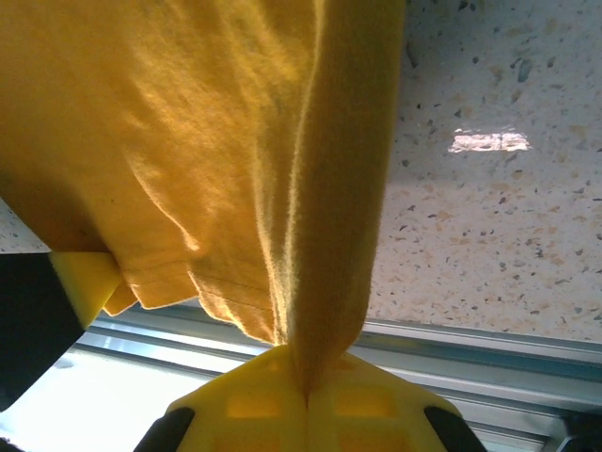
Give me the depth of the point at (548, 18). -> Somewhere near 7.9 cm.
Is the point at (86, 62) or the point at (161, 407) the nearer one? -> The point at (86, 62) is closer to the camera.
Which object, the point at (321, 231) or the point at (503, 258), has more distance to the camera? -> The more distant is the point at (503, 258).
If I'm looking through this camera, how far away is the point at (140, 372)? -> Its depth is about 28.9 cm.
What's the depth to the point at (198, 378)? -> Its depth is about 26.3 cm.
